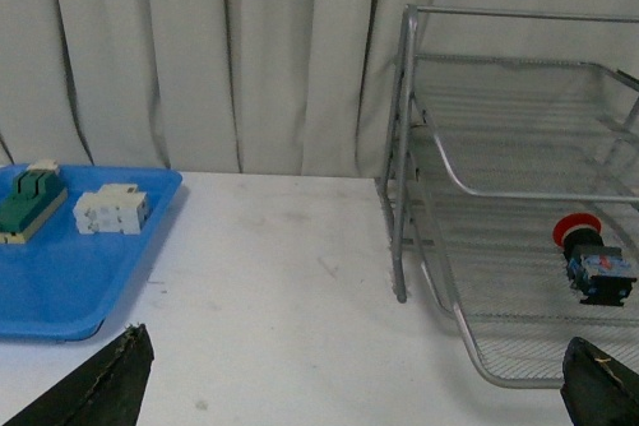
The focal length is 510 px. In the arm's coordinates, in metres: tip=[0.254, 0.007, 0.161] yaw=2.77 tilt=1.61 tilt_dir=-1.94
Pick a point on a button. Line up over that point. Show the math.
Button: pixel (592, 258)
Spot straight below the gripper: below the image
Error right in the image ≈ 0.212 m
Error up in the image ≈ 0.244 m
Image right, in the arm's axes = (cos(yaw), sin(yaw)) = (cos(2.77), sin(2.77)) = (-0.932, 0.363)
Image up, in the arm's axes = (-sin(yaw), cos(yaw)) = (-0.363, -0.932)
Move = error right × image right + error up × image up = 0.212 × (-0.932, 0.363) + 0.244 × (-0.363, -0.932) = (-0.286, -0.150) m
Target = tip + move = (0.254, 0.007) + (-0.286, -0.150) = (-0.032, -0.143) m
Distance to move = √((-0.286)² + (-0.150)²) = 0.323 m
Lined up to begin with (within 0.02 m)? 0.323 ≥ 0.02, so no
